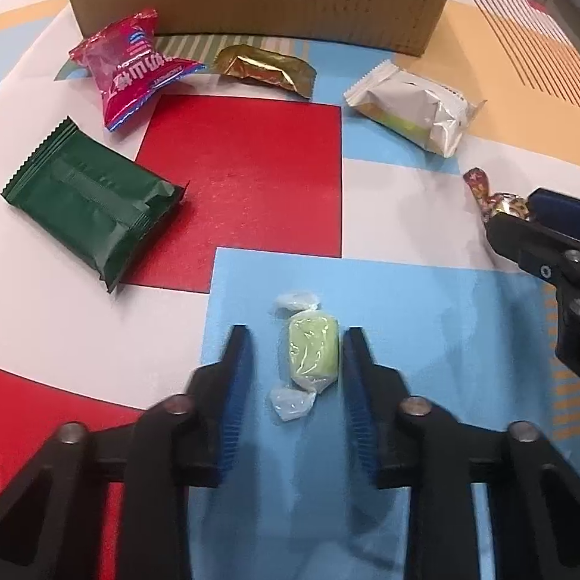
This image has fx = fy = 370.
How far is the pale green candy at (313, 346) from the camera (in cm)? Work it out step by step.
Real size ≈ 2.8 cm
Opposite edges: (313, 310), (313, 390)
Size in the image = 390 − 310 = 80 px
Depth = focal length × real size ÷ size in the image = 370 × 2.8 ÷ 80 = 12.9 cm
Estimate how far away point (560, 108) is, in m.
0.214
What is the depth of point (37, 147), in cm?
14.7
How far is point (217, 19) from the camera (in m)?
0.191
